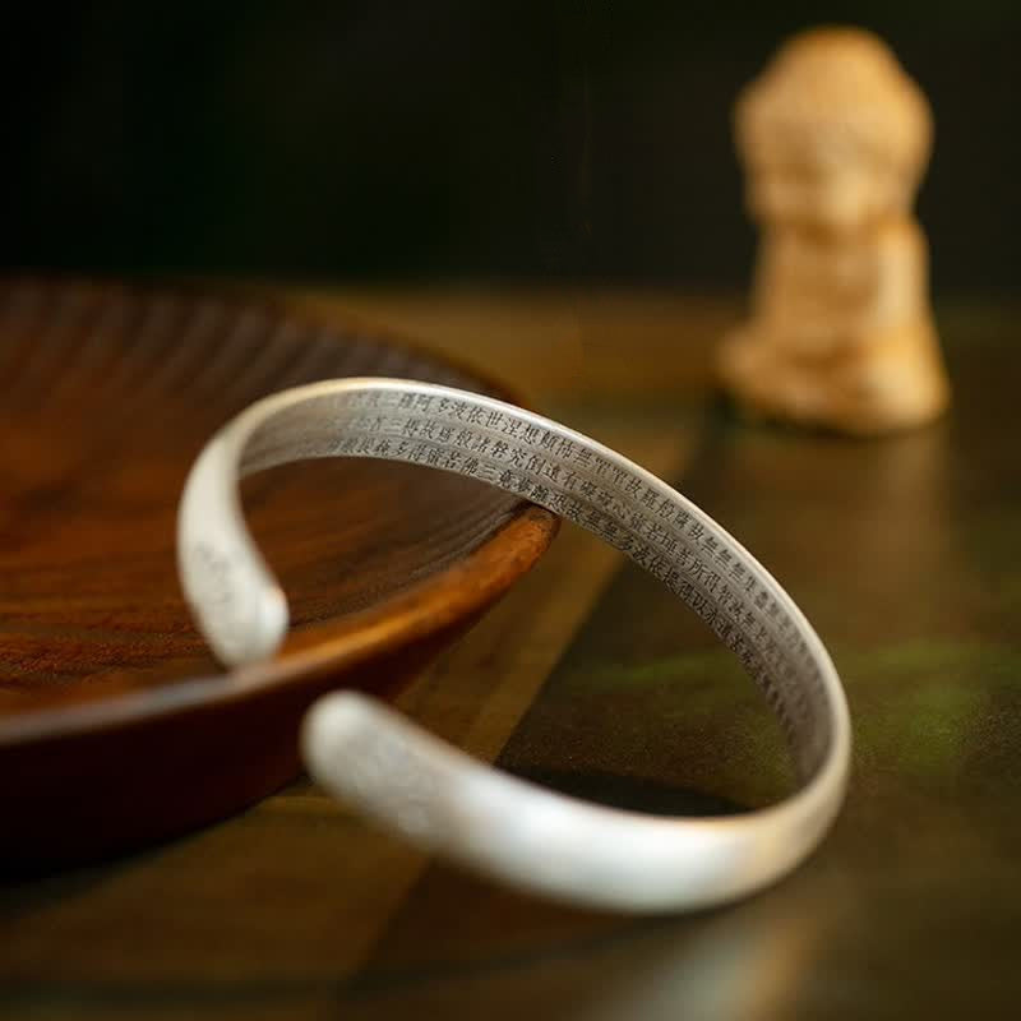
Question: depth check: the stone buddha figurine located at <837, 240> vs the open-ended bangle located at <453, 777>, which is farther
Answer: stone buddha figurine

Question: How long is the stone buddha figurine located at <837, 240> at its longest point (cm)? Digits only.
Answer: 5.3

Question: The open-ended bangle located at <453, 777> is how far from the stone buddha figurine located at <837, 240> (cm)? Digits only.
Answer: 14.1

